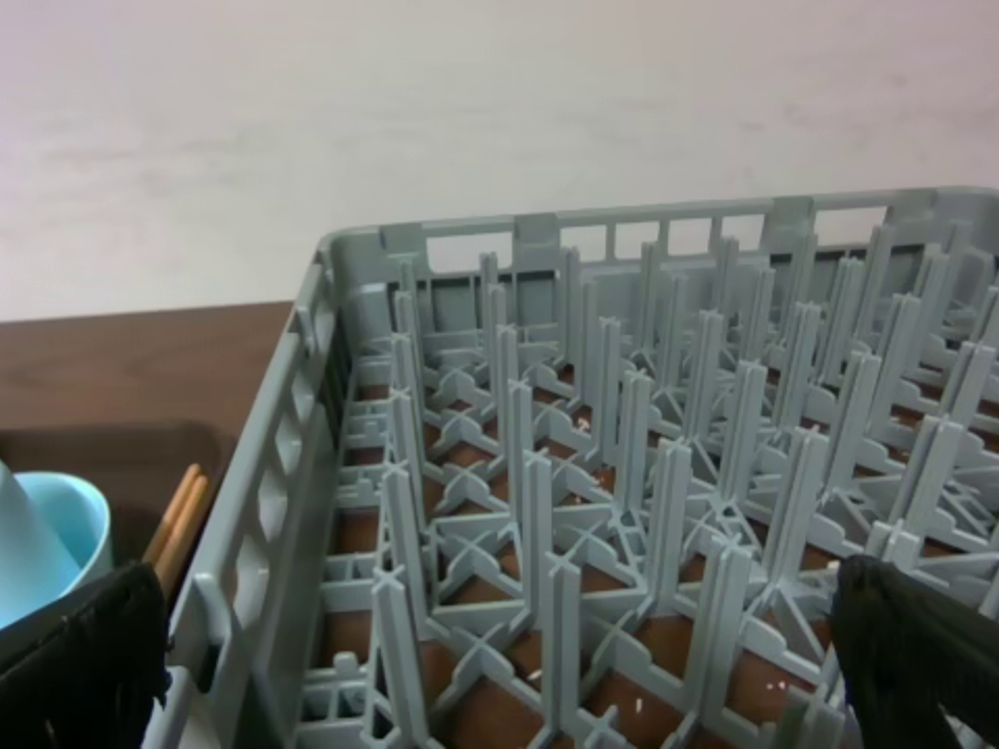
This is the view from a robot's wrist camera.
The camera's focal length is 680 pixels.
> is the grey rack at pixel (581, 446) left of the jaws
No
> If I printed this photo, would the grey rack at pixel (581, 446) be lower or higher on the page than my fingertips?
Higher
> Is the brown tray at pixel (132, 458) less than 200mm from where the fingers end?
No
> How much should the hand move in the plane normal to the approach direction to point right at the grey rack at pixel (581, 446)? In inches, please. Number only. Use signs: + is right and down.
2, 5
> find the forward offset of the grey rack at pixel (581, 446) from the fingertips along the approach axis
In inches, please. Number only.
11
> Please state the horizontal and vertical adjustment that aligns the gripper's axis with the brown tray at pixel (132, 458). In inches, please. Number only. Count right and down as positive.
-9, 6
